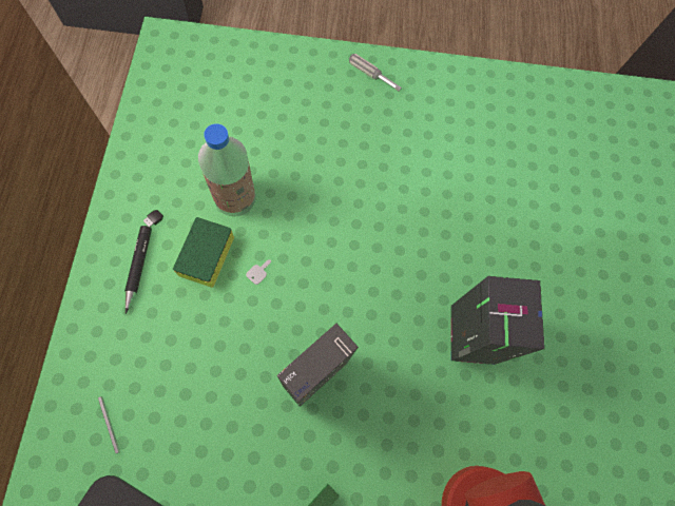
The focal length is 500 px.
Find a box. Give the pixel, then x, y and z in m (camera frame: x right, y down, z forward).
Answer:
(317, 364), at (-0.022, 0.124, 0.557)

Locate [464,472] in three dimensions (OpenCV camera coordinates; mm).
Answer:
(168, 292, 667)

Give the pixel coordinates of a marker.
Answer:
(137,265)

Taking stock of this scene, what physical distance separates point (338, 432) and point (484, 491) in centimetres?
21.2

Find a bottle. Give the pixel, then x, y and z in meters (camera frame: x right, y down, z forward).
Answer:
(227,171), at (-0.148, -0.109, 0.668)

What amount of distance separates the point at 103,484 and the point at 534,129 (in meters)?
0.870

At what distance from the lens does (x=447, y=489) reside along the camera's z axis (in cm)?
66.9

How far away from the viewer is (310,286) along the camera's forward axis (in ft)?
2.520

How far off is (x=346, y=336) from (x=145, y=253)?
14.50 inches

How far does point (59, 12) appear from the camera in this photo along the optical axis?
1.679m

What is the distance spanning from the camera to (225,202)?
2.458ft

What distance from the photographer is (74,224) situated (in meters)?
1.221

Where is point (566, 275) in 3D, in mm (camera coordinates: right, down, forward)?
(364, 36, 801)

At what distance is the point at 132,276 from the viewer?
0.736 m

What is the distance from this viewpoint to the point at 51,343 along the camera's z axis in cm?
71.5

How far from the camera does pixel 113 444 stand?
672 millimetres

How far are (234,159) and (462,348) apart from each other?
0.403 m
